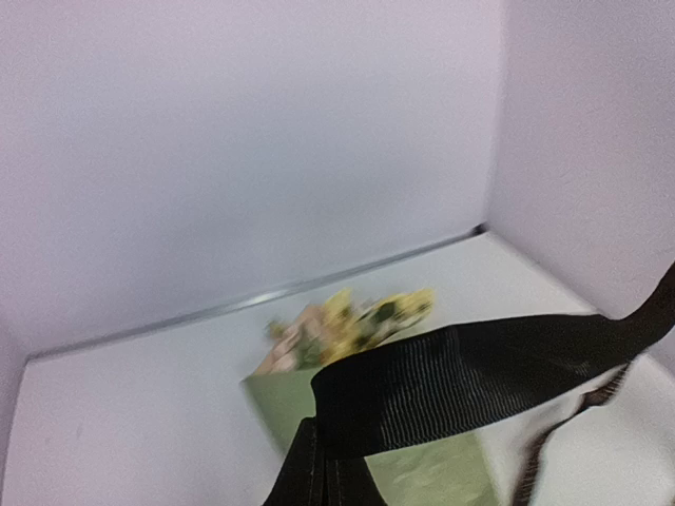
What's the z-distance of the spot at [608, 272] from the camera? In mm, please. 576 millimeters
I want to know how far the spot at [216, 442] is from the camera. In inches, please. 16.9 inches
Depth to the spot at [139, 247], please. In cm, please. 57.6 centimeters
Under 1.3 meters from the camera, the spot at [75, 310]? Yes
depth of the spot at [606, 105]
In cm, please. 49.2 centimeters
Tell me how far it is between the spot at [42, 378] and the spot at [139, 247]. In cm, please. 32.9 centimeters
